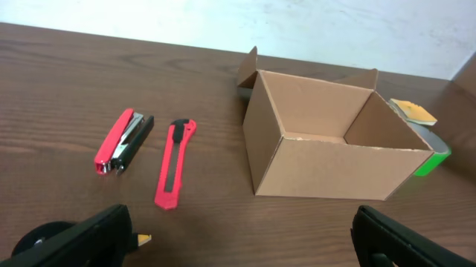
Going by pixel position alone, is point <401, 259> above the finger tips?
No.
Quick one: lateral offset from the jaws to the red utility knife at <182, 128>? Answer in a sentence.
Compared with the fingertips, the red utility knife at <182, 128> sits off to the side by 8.1 centimetres left.
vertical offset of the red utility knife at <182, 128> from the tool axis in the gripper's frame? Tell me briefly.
You'd move 7.0 centimetres down.
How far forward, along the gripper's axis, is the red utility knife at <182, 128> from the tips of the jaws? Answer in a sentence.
Along the gripper's pointing direction, the red utility knife at <182, 128> lies ahead of the fingertips by 23.7 centimetres.
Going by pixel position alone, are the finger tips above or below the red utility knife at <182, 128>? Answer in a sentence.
In the photo, the finger tips are below the red utility knife at <182, 128>.
